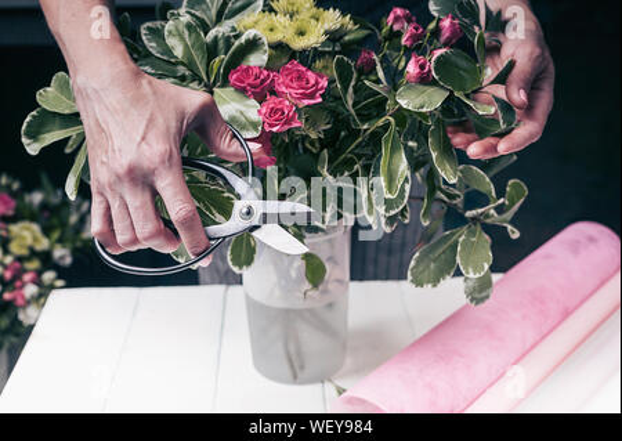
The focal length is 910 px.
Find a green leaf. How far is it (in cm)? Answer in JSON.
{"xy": [393, 162], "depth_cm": 68.1}
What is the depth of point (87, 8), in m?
0.680
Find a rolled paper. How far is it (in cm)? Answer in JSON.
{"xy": [491, 328], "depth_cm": 86.4}
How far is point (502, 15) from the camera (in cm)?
75.2
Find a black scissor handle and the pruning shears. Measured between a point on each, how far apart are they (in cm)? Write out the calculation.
Black scissor handle: at (169, 224), depth: about 72.1 cm
Pruning shears: at (237, 223), depth: about 67.2 cm
Offset in the image plane: about 5.7 cm
Depth offset = 72.1 - 67.2 = 4.9 cm
Total distance = sqrt(offset in the image plane^2 + depth offset^2) = sqrt(5.7^2 + 4.9^2) = 7.5 cm
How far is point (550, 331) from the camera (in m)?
0.885
